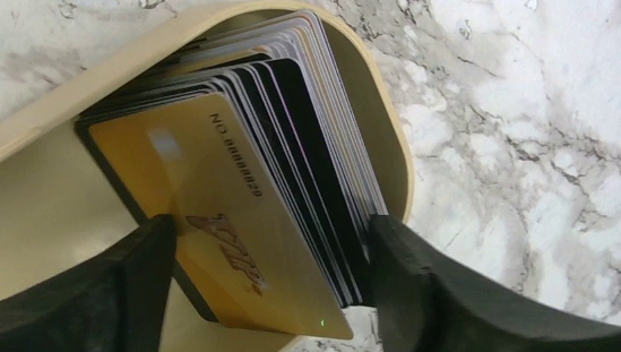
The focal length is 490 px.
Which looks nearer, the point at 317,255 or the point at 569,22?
the point at 317,255

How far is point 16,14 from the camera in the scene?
0.435 ft

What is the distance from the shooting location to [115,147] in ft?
0.466

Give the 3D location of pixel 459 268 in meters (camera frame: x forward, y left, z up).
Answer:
(0.102, -0.031, -0.019)

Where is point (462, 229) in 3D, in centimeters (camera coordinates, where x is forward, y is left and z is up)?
(24.9, -7.6, -2.7)

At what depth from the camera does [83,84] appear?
12.0cm

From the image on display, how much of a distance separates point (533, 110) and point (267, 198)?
17.7 cm

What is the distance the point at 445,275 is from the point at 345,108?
0.052 meters

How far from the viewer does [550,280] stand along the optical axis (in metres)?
0.301

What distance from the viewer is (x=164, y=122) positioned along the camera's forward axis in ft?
0.402

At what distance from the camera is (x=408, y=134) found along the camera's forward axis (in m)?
0.213

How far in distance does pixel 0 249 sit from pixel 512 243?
0.242m

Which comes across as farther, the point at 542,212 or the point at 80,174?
the point at 542,212

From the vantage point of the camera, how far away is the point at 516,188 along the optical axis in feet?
0.852

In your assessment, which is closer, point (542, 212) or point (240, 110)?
point (240, 110)

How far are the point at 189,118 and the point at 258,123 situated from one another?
17mm

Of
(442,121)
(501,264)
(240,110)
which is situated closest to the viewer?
(240,110)

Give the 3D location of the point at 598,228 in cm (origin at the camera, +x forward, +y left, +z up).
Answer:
(30.9, -17.9, -3.2)

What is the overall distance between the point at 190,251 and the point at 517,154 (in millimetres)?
175

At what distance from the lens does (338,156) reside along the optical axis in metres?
0.129

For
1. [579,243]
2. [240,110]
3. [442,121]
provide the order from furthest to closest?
[579,243]
[442,121]
[240,110]

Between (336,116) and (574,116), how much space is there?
0.192 meters

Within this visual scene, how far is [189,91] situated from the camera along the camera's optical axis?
0.116 m
